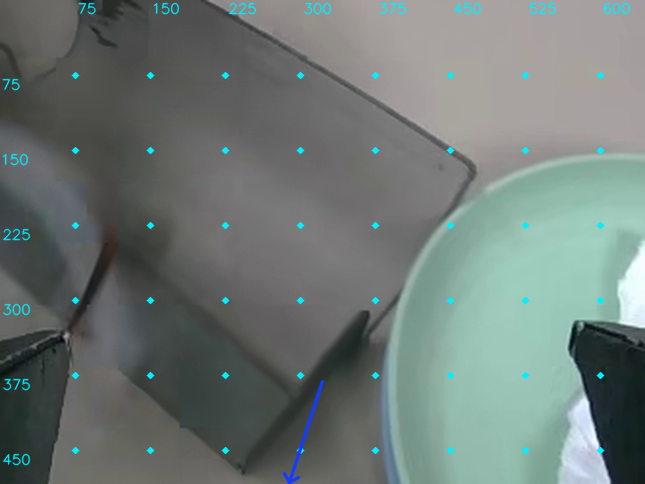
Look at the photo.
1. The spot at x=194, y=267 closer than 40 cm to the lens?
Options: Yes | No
Yes
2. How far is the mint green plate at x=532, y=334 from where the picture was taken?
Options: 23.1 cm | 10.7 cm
23.1 cm
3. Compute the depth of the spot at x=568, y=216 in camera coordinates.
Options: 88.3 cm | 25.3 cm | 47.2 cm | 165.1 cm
25.3 cm
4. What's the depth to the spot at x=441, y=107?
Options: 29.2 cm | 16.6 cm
29.2 cm
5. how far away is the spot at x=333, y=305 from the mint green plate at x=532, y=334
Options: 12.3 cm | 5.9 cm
5.9 cm
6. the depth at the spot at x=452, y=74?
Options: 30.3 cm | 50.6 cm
30.3 cm
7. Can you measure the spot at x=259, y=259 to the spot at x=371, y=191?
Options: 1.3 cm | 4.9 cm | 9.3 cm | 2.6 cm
4.9 cm
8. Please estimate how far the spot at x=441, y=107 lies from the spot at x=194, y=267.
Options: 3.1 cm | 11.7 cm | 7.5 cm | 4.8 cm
11.7 cm
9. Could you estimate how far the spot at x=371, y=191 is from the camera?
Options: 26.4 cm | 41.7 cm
26.4 cm
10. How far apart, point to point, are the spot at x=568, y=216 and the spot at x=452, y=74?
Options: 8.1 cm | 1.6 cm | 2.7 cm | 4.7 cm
8.1 cm
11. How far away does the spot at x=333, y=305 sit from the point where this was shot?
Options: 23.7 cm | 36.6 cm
23.7 cm
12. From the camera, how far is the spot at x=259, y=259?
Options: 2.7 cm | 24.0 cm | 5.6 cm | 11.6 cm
24.0 cm
